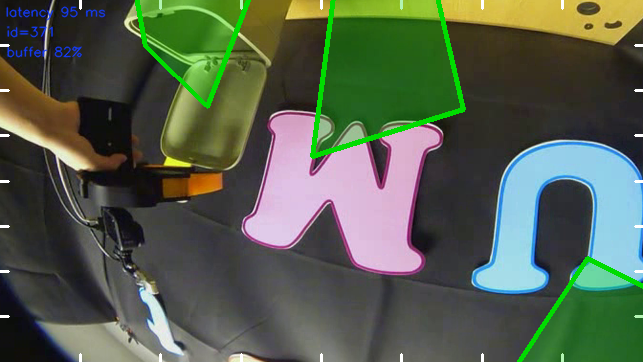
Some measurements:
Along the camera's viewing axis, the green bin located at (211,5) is 11 inches out.
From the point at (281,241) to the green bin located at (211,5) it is 18 inches.
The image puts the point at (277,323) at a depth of 24 inches.
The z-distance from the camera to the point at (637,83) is 13 inches.
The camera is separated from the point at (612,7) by 11 inches.
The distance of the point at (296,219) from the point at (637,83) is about 30 inches.
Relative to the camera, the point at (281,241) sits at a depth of 23 inches.
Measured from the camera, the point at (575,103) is 16 inches away.
